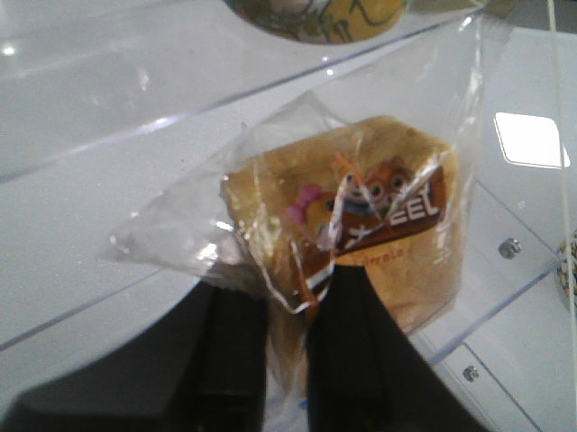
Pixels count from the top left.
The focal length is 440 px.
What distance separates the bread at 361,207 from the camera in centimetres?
11.7
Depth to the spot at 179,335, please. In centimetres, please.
8.2
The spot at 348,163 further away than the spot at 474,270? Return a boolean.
false
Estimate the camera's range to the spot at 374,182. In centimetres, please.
12.0
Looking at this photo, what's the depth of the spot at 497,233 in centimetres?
34.6
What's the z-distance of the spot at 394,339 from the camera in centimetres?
8.5
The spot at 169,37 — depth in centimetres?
44.2
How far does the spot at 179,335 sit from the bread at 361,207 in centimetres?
5.7
